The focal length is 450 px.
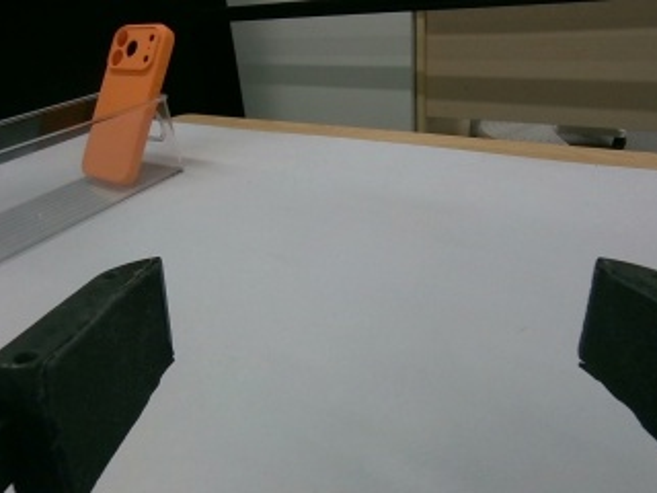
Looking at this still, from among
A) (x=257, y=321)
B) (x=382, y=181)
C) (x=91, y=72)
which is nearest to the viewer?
(x=257, y=321)

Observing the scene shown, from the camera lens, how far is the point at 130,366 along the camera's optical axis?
0.076 meters

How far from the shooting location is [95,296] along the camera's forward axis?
0.073m

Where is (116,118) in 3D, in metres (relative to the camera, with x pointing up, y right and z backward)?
(0.109, -0.180, -0.379)

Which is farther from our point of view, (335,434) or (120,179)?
(120,179)

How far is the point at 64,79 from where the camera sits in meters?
1.246

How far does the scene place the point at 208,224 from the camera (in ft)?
1.127

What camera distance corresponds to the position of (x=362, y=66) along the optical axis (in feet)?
4.999

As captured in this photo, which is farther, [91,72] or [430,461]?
[91,72]

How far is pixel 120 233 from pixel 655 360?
0.349m

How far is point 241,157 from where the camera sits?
0.464 meters

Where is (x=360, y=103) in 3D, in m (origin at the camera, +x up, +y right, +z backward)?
(0.511, 0.114, -1.596)

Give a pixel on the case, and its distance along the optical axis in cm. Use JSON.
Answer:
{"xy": [126, 101], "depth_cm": 41.4}

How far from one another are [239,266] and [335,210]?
0.297 ft

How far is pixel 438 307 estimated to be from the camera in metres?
0.237

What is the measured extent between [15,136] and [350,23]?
1.306 meters

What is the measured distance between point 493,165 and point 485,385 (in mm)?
242

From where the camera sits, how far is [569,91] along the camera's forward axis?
127.2cm
